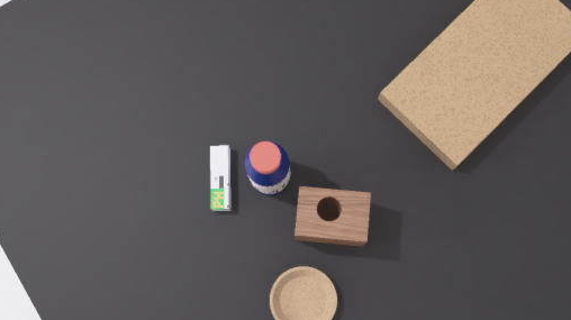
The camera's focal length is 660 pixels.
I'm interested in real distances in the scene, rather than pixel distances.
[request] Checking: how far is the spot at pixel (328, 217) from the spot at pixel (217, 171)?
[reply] 13 cm
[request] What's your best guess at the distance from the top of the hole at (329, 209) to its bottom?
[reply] 5 cm
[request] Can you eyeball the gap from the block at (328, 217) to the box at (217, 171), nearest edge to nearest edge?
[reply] 8 cm
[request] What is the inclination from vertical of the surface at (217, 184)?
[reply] 89 deg
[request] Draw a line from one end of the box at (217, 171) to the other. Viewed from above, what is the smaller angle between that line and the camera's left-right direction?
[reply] 89 deg
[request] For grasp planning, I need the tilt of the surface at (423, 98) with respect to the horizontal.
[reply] 0 deg
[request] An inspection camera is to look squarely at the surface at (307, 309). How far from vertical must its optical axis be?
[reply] 0 deg
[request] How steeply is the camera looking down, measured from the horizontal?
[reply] 78 deg
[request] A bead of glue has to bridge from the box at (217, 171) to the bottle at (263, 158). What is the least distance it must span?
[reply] 2 cm
